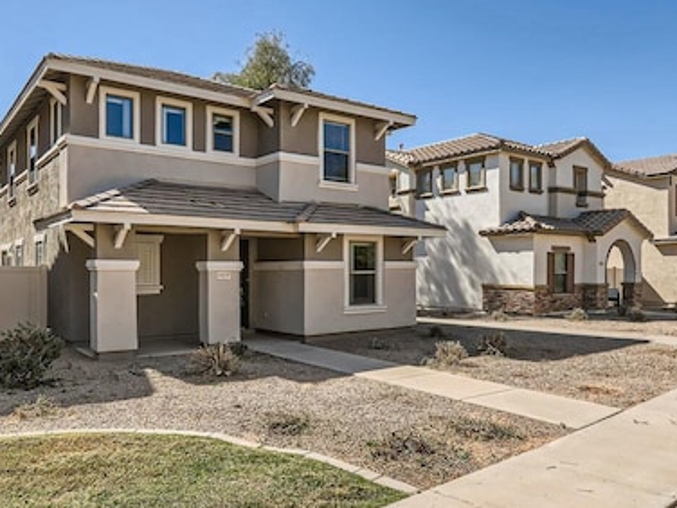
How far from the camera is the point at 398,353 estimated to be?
12.8 metres

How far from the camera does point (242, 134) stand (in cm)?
1473

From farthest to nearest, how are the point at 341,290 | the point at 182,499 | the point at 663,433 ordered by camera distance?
the point at 341,290
the point at 663,433
the point at 182,499

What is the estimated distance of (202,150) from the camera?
45.6 ft

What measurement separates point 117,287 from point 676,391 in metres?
10.3

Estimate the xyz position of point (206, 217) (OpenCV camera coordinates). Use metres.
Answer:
(-2.82, -0.78, 11.69)

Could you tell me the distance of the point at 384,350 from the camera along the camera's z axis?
13302mm

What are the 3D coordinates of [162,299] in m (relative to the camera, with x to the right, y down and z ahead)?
(-4.61, 1.20, 14.26)

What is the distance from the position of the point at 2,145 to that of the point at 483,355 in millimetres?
16235

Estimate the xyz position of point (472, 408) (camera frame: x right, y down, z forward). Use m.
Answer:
(1.89, 2.20, 8.04)

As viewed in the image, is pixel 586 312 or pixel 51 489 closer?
pixel 51 489

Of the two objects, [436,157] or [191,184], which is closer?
[191,184]

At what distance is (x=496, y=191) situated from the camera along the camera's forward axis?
2349 centimetres

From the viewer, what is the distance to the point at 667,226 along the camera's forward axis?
28.6 m

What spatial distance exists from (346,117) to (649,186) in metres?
20.7

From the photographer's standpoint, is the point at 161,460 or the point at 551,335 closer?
the point at 161,460

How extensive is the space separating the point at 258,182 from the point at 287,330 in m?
4.00

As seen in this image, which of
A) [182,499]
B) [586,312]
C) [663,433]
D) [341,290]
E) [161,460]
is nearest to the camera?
[182,499]

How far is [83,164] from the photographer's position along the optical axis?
12.0 m

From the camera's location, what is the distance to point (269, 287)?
15.2 m

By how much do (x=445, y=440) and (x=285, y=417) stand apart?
197cm

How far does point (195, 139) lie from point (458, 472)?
10.8 metres

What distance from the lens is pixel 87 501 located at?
176 inches
